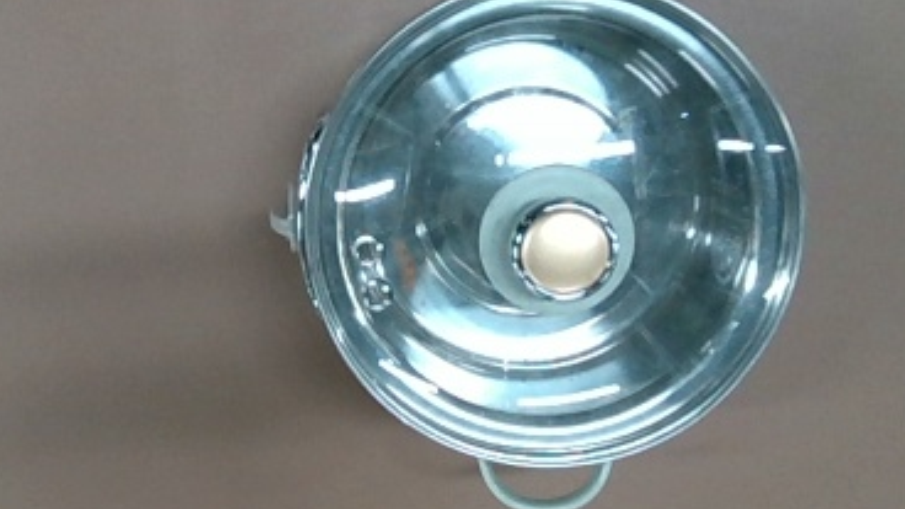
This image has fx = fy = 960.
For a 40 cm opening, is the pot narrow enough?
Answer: Yes.
